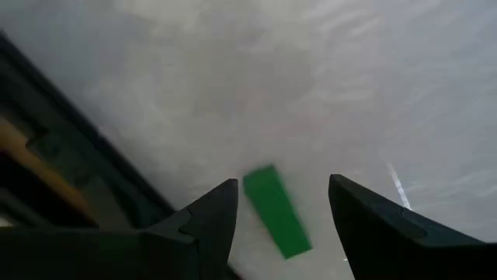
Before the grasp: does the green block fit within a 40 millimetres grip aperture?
yes
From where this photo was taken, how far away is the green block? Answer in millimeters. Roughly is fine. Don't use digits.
one hundred seventy-one millimetres
